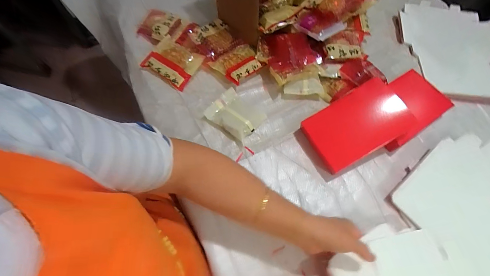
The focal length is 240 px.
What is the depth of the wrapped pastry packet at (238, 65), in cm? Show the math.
Opposite edges: (214, 70), (252, 48)
Physical size ≈ 11.5 cm
Apparent size = √((252 - 214)² + (70 - 48)²) = 44 px
Depth = focal length · physical size / apparent size = 240 · 11.5 / 44 = 62.7 cm
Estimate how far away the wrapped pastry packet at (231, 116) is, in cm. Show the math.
Opposite edges: (215, 100), (254, 131)
Physical size ≈ 11.7 cm
Apparent size = √((254 - 215)² + (131 - 100)²) = 50 px
Depth = focal length · physical size / apparent size = 240 · 11.7 / 50 = 56.2 cm
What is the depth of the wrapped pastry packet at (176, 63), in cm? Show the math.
Opposite edges: (154, 48), (194, 74)
Physical size ≈ 12.4 cm
Apparent size = √((194 - 154)² + (74 - 48)²) = 48 px
Depth = focal length · physical size / apparent size = 240 · 12.4 / 48 = 62.0 cm
